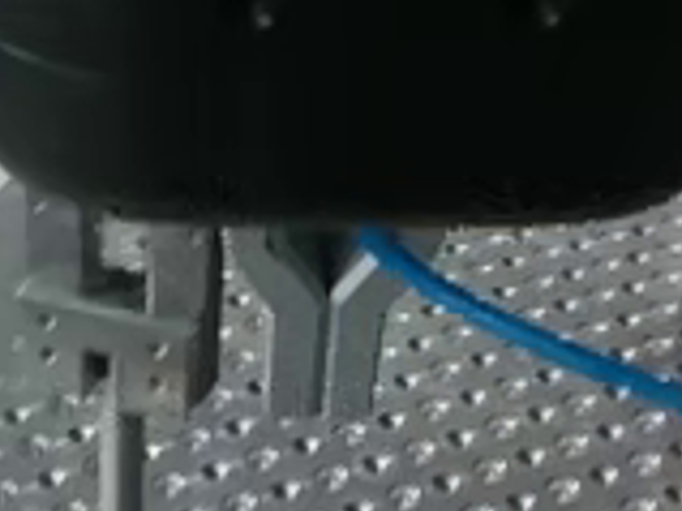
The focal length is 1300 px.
The scene depth at point 503,358 is 41.0 cm.
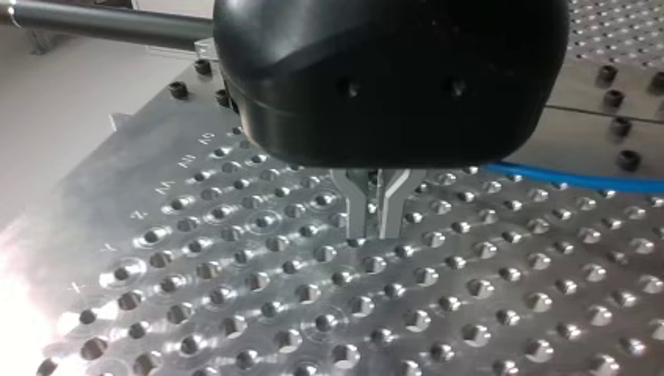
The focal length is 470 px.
The scene depth at point 254,243 is 20.0 cm.
